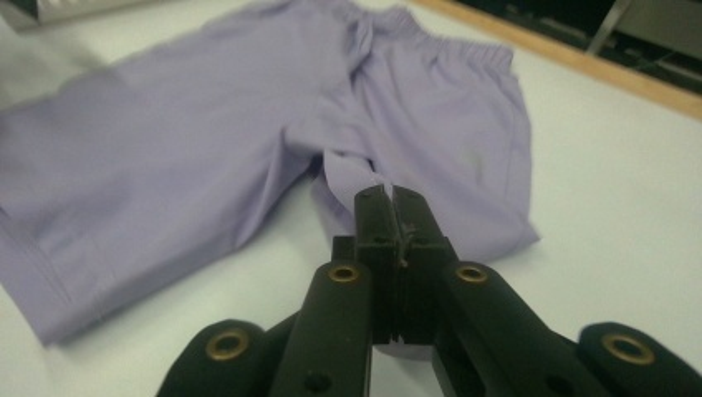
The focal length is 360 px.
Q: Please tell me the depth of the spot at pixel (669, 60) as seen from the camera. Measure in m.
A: 1.592 m.
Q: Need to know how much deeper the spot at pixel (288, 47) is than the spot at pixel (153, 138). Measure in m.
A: 0.087 m.
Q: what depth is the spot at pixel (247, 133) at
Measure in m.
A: 0.263 m.
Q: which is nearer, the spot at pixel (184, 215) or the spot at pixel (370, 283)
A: The spot at pixel (370, 283).
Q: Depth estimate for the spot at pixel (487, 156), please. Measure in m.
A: 0.264 m.
